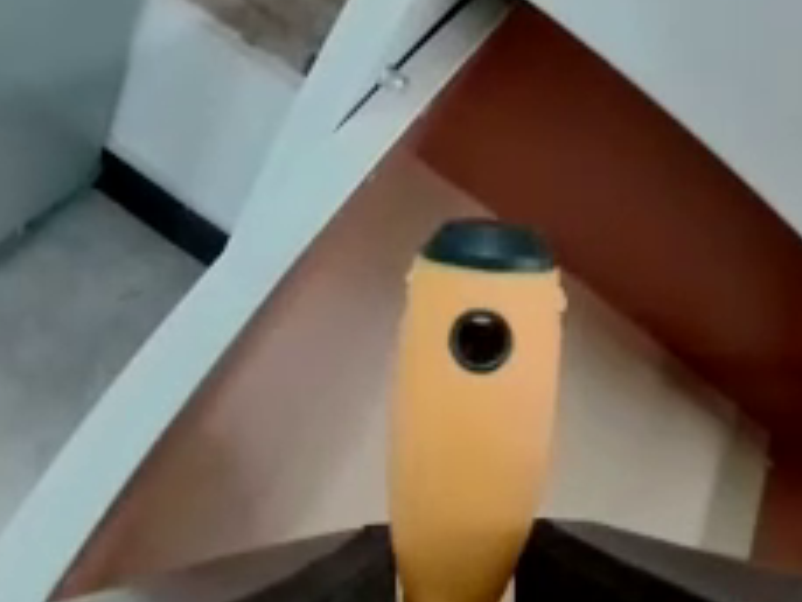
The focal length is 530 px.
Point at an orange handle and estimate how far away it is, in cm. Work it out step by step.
Location: (485, 320)
Endpoints: (389, 463), (545, 481)
Size in the image = sqrt((545 - 389)^2 + (481 - 463)^2) = 157 px
Real size ≈ 2.8 cm
Distance = focal length * real size / size in the image = 530 * 2.8 / 157 = 9.5 cm
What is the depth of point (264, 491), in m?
0.181
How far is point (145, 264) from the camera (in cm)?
74.3
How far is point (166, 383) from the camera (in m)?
0.095
